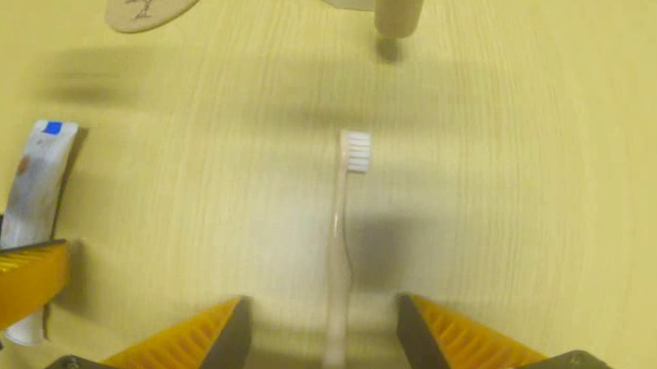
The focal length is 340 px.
(1) Which of the toothbrush seen at 340,269 or the spot at 489,345 is the shorter distance from the camera?
Solution: The spot at 489,345
(2) Not the pixel distance, the real one: how far is the spot at 332,151 from the toothbrush seen at 340,269?
Solution: Approximately 0.063 meters
(3) please estimate depth for the spot at 374,199
Solution: Approximately 0.155 meters
(4) the spot at 236,298 further than 0.33 meters from cam
Solution: No
(5) What depth would a depth sensor at the camera report for the spot at 363,89?
Solution: Approximately 0.165 meters
